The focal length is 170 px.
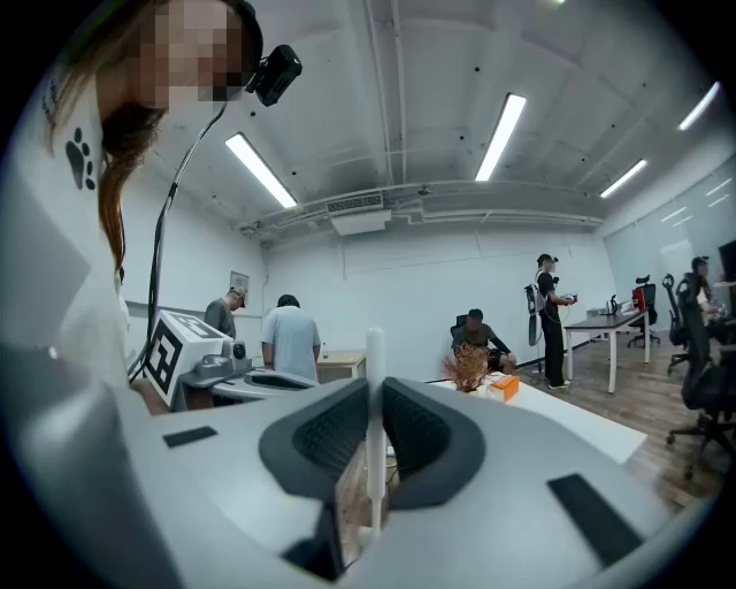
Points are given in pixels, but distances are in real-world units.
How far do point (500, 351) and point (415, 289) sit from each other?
1617 mm

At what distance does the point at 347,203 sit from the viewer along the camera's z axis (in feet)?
7.897

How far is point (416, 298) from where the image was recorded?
290.5cm

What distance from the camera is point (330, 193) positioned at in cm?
275.5

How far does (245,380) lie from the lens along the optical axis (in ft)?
0.463

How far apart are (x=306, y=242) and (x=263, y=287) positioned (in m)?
1.321

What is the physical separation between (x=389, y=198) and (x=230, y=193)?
2.629 metres

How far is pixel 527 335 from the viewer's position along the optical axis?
8.283ft

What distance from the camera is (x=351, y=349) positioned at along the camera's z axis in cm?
289.6

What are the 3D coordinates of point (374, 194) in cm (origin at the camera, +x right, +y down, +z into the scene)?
(1.0, -142.8, 233.3)

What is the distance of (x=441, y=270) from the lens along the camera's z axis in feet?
9.608

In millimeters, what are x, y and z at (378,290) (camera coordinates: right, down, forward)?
(92, -40, 3006)

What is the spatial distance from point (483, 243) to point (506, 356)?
218.5cm

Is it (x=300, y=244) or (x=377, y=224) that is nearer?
(x=377, y=224)

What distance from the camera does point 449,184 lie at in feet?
8.576

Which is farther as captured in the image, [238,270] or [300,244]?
[300,244]
